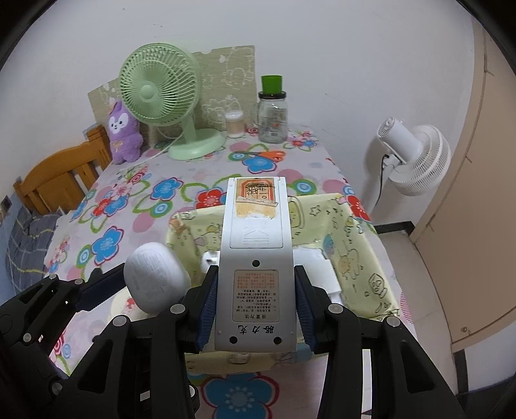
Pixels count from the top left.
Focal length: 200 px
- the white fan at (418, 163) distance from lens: 45.9 cm.
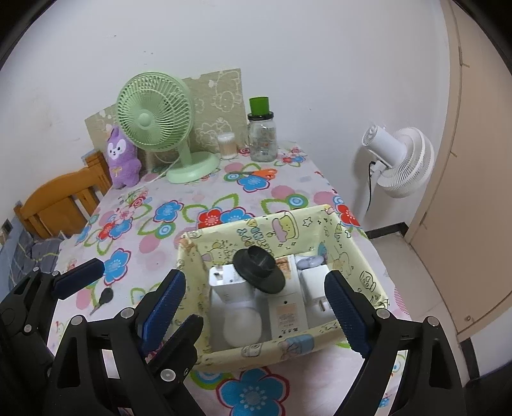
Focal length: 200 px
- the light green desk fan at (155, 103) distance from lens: 33.3 cm.
